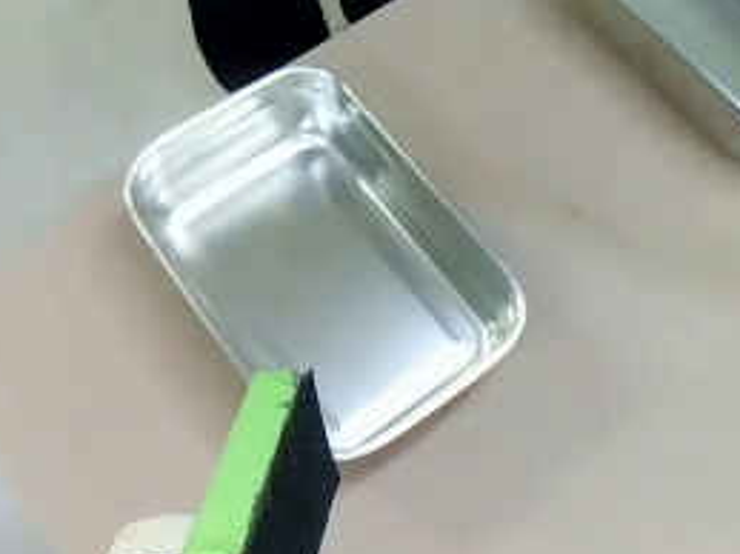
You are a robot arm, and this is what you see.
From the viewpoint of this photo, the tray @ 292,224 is 52 centimetres away.
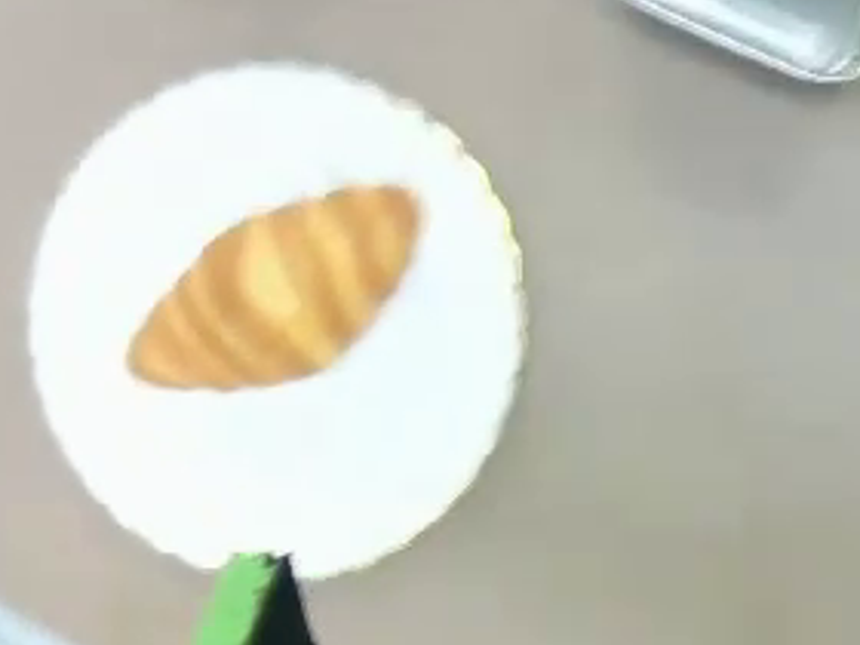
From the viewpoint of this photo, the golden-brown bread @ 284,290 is 42 centimetres away.
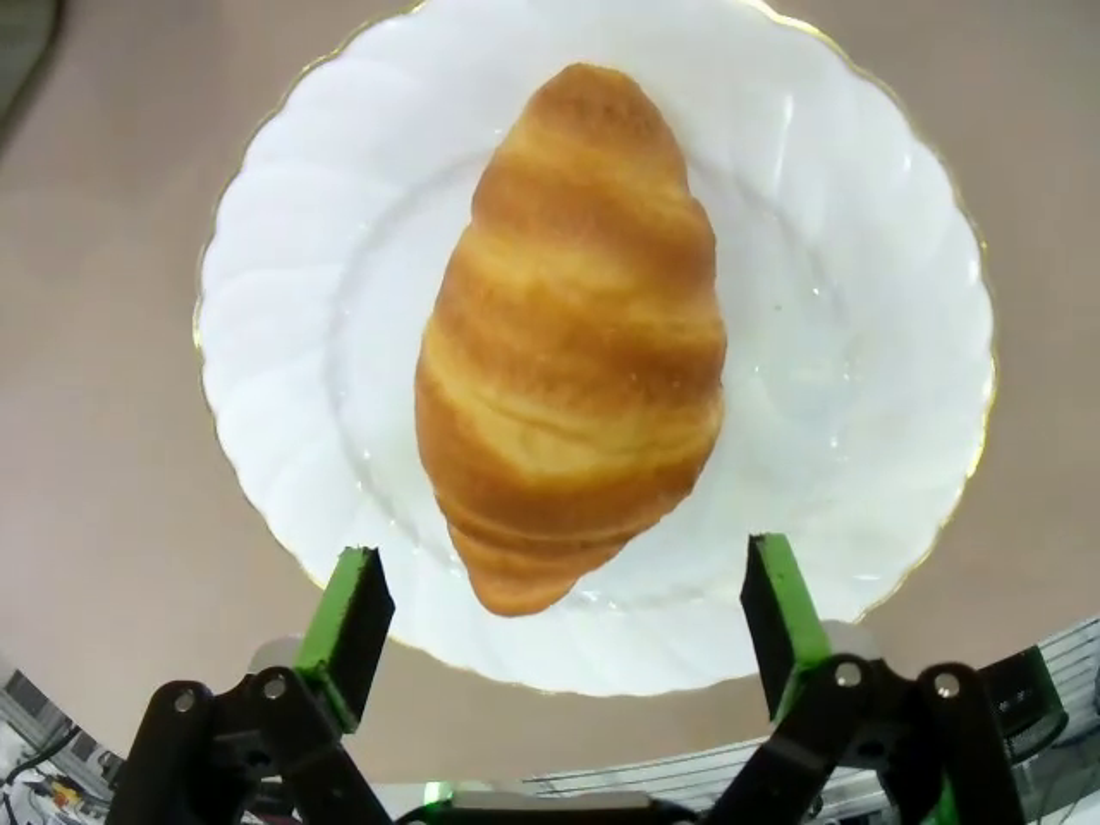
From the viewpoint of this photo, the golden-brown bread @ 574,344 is 11 centimetres away.
